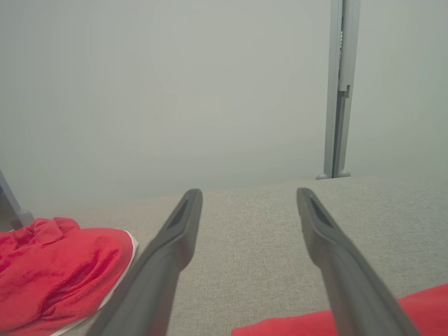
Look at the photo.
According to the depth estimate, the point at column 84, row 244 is 0.254 m from the camera.
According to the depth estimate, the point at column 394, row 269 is 0.208 m from the camera.
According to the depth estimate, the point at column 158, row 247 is 0.073 m from the camera.
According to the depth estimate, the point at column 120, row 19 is 0.565 m from the camera.
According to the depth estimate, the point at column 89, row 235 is 0.267 m from the camera.
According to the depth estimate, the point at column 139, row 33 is 0.575 m from the camera.
